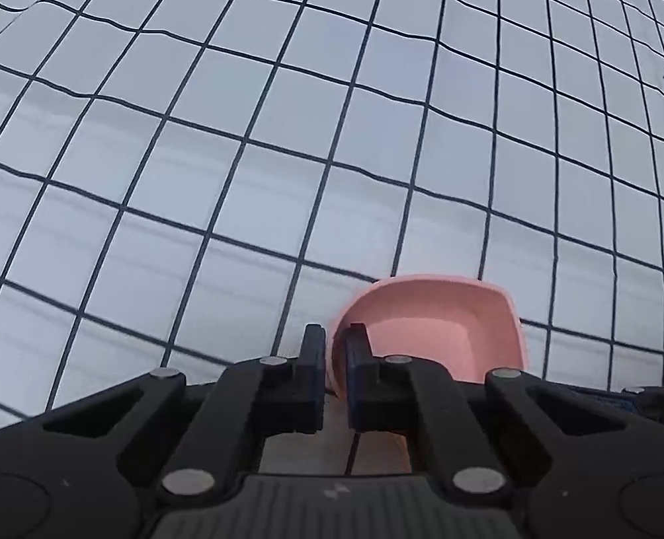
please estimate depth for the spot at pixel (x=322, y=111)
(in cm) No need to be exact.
About 22 cm.
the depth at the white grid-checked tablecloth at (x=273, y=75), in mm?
Close to 226 mm.
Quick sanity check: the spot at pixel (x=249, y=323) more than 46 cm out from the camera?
no
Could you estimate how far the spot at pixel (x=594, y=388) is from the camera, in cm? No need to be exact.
It's 20 cm away.
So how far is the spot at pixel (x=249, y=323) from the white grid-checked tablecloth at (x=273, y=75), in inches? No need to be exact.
Straight line: 5 in.
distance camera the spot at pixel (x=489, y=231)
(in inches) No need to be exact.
It's about 9 in away.
